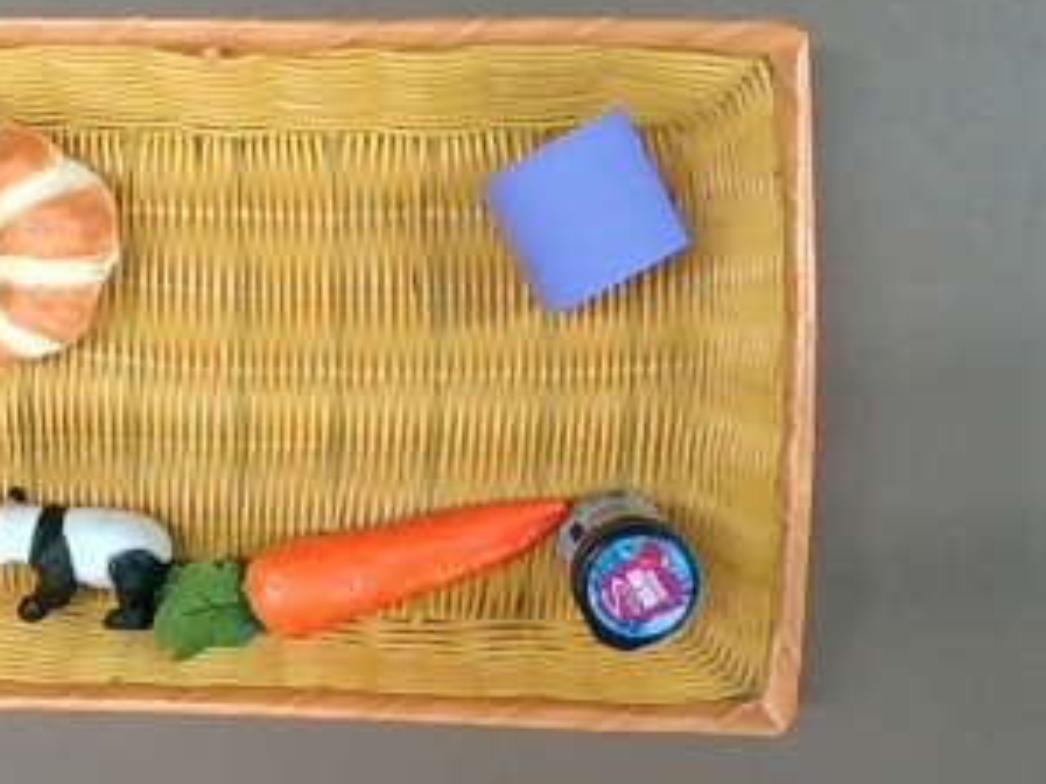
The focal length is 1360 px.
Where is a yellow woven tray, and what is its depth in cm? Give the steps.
Position in the image: (316, 348)
Edge pixels: (310, 710), (313, 21)
Span in pixels = sqrt((313 - 310)^2 + (710 - 21)^2) = 689 px
Physical span ≈ 27.8 cm
Depth = focal length * physical span / span in pixels = 1360 * 27.8 / 689 = 54.9 cm
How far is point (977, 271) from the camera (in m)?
0.583
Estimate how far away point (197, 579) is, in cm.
59.0
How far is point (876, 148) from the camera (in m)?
0.579
